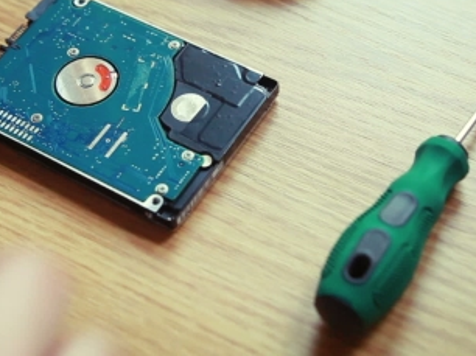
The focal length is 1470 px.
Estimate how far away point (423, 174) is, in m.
0.557
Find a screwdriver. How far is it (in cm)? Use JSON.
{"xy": [397, 230], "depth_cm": 53.6}
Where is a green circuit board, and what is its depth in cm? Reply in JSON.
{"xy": [95, 126], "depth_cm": 59.5}
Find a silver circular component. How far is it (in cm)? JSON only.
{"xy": [86, 81], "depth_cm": 61.1}
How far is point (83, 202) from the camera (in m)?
0.585
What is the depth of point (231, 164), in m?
0.595
